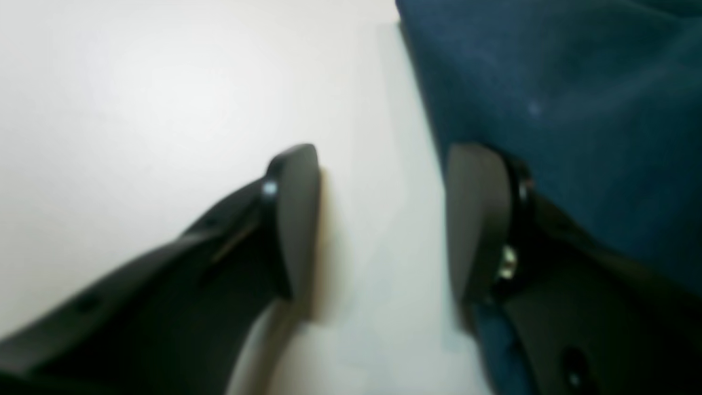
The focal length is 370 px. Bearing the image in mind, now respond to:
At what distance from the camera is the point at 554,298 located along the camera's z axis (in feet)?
0.235

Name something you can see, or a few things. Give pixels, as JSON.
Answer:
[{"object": "T-shirt", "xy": [610, 121]}]

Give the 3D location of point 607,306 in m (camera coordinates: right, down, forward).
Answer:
(0.043, 0.018, 0.058)

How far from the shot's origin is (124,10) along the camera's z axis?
0.127 m

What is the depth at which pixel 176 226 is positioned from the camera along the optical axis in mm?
117

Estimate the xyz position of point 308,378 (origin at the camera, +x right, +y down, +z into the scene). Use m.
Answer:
(-0.012, 0.055, 0.114)

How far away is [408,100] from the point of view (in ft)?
0.433

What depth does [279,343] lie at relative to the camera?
4.53 inches

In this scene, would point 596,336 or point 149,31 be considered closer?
point 596,336

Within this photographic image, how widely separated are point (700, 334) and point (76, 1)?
17.9 cm

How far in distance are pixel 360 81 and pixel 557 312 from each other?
0.316ft

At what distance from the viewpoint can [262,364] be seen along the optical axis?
0.372ft

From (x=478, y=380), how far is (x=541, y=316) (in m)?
0.054

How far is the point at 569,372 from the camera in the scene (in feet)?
0.224

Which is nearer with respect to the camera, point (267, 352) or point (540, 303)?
point (540, 303)

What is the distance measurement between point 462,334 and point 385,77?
9.3 cm

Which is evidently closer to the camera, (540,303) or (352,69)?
(540,303)

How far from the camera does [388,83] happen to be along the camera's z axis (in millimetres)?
132
